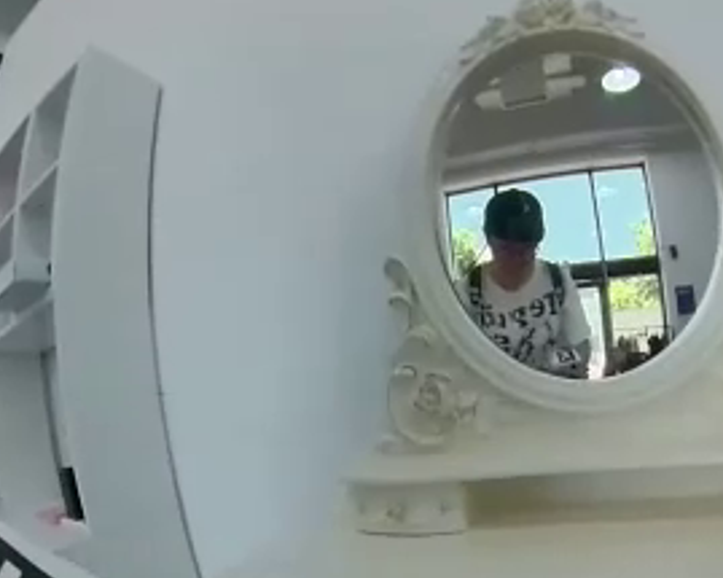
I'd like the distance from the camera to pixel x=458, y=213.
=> I'd estimate 68.6 centimetres.
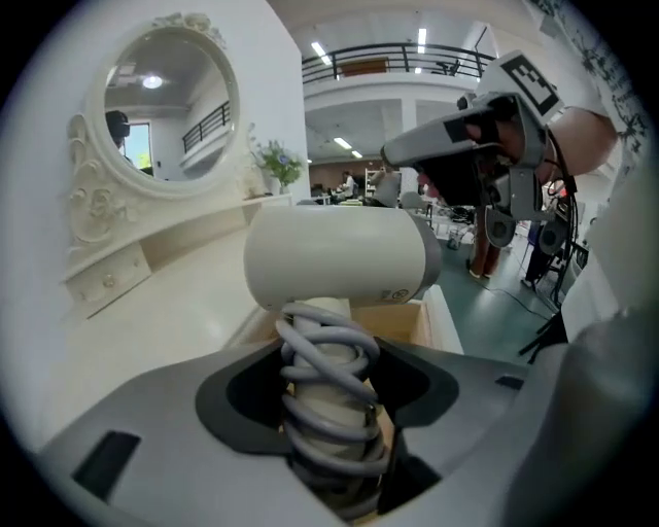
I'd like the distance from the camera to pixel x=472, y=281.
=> I'd estimate 148.0 centimetres.
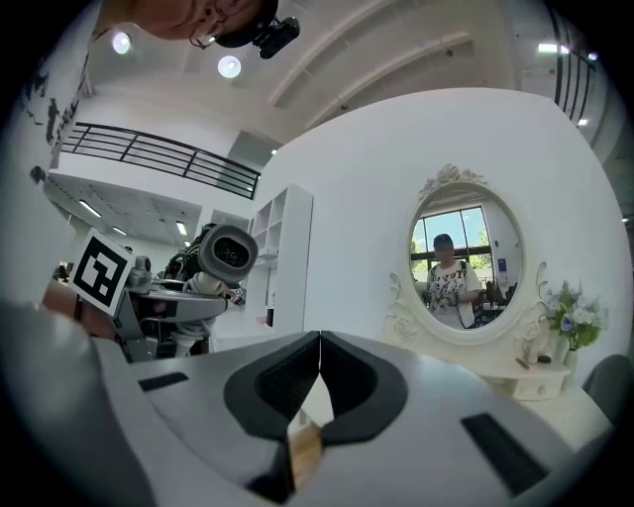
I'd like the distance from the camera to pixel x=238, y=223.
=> I'd estimate 308.3 centimetres.
